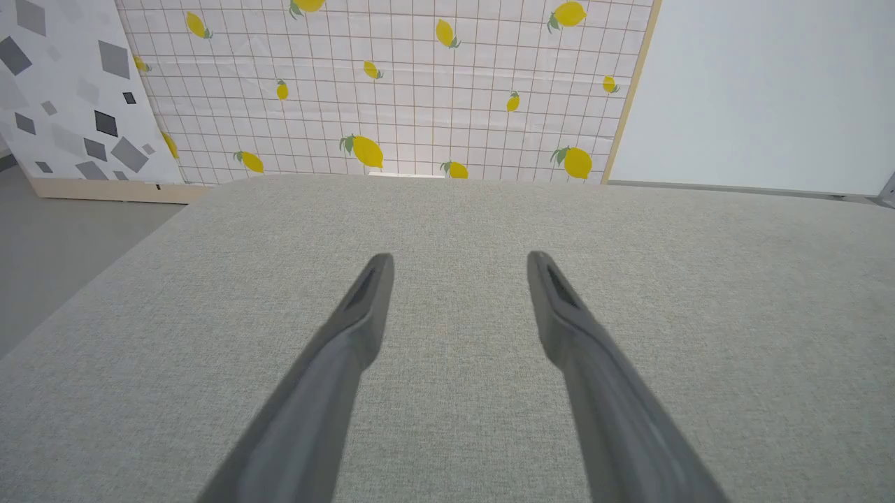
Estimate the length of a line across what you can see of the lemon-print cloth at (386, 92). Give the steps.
Real size ~ 115.4 cm
Edges: (147, 92), (628, 92)
Size in pixels = 628 - 147 = 481 px
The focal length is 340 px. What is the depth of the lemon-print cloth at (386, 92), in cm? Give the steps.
Depth = focal length * real size / size in pixels = 340 * 115.4 / 481 = 81.6 cm
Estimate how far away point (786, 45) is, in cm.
82.1
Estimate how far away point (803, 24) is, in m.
0.792
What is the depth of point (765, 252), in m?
0.330
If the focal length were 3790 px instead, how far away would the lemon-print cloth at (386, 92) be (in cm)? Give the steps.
Depth = focal length * real size / size in pixels = 3790 * 115.4 / 481 = 909.3 cm
